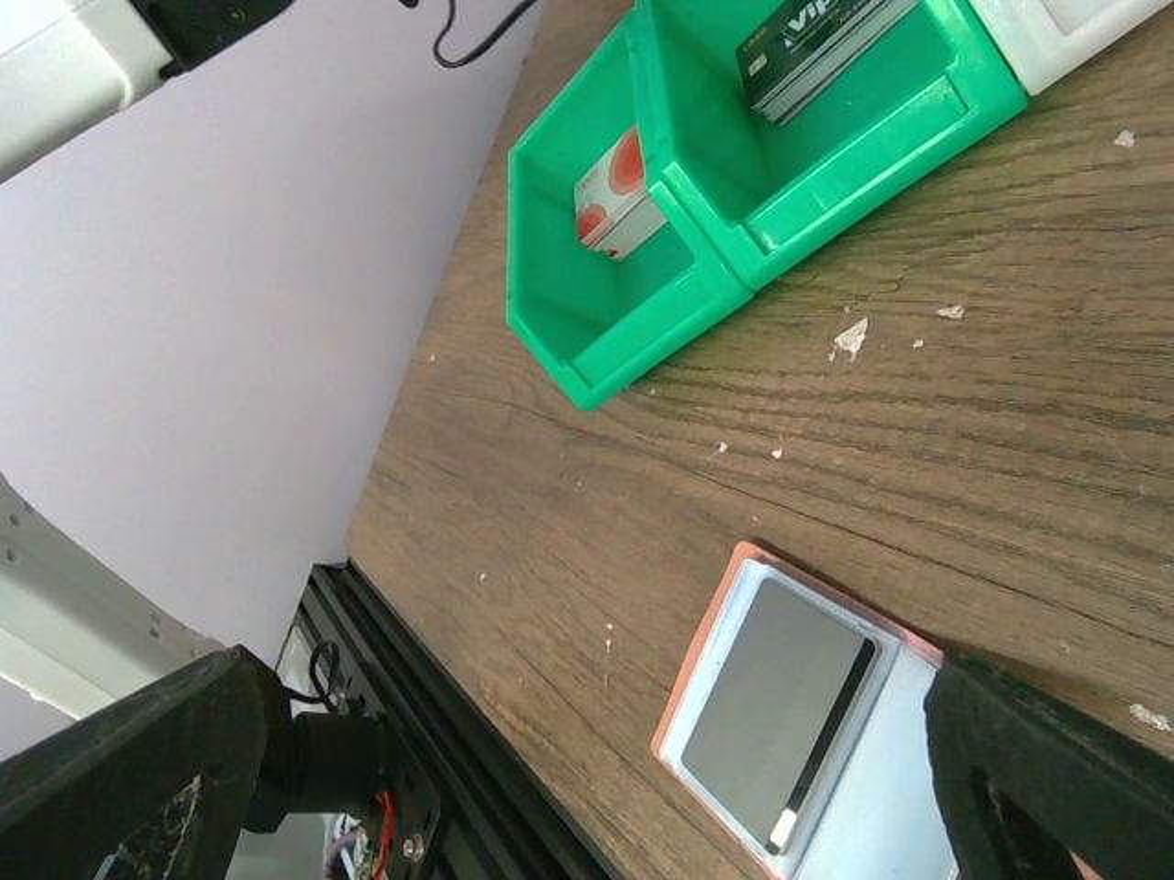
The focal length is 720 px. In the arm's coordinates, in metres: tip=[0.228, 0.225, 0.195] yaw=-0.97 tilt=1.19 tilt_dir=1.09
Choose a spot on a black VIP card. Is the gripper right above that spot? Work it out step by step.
Black VIP card: pixel (817, 46)
Spot straight below the gripper: (1101, 779)
Gap right in the picture ≈ -0.011 m
Gap up in the picture ≈ 0.325 m
Picture right, in the arm's axes = (cos(yaw), sin(yaw)) = (cos(-0.97), sin(-0.97)) = (0.565, -0.825)
Picture up, in the arm's axes = (-sin(yaw), cos(yaw)) = (0.825, 0.565)
Move = gap right × picture right + gap up × picture up = -0.011 × (0.565, -0.825) + 0.325 × (0.825, 0.565) = (0.262, 0.193) m
New position = tip + move = (0.228, 0.225) + (0.262, 0.193) = (0.490, 0.418) m
Distance to move = √(0.262² + 0.193²) = 0.325 m
Lined up (within 0.02 m)? 0.325 ≥ 0.02, so no
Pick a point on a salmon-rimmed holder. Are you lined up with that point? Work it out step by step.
Salmon-rimmed holder: pixel (694, 675)
Spot straight below the gripper: (1101, 779)
Gap right in the picture ≈ -0.135 m
Gap up in the picture ≈ 0.047 m
Picture right, in the arm's axes = (cos(yaw), sin(yaw)) = (cos(-0.97), sin(-0.97)) = (0.565, -0.825)
Picture up, in the arm's axes = (-sin(yaw), cos(yaw)) = (0.825, 0.565)
Move = gap right × picture right + gap up × picture up = -0.135 × (0.565, -0.825) + 0.047 × (0.825, 0.565) = (-0.037, 0.138) m
New position = tip + move = (0.228, 0.225) + (-0.037, 0.138) = (0.191, 0.363) m
Distance to move = √((-0.037)² + 0.138²) = 0.143 m
Lined up (within 0.02 m)? 0.143 ≥ 0.02, so no
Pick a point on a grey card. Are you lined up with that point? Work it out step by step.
Grey card: pixel (780, 715)
Spot straight below the gripper: (1101, 779)
Gap right in the picture ≈ -0.095 m
Gap up in the picture ≈ 0.026 m
Picture right, in the arm's axes = (cos(yaw), sin(yaw)) = (cos(-0.97), sin(-0.97)) = (0.565, -0.825)
Picture up, in the arm's axes = (-sin(yaw), cos(yaw)) = (0.825, 0.565)
Move = gap right × picture right + gap up × picture up = -0.095 × (0.565, -0.825) + 0.026 × (0.825, 0.565) = (-0.032, 0.093) m
New position = tip + move = (0.228, 0.225) + (-0.032, 0.093) = (0.196, 0.318) m
Distance to move = √((-0.032)² + 0.093²) = 0.098 m
Lined up (within 0.02 m)? 0.098 ≥ 0.02, so no
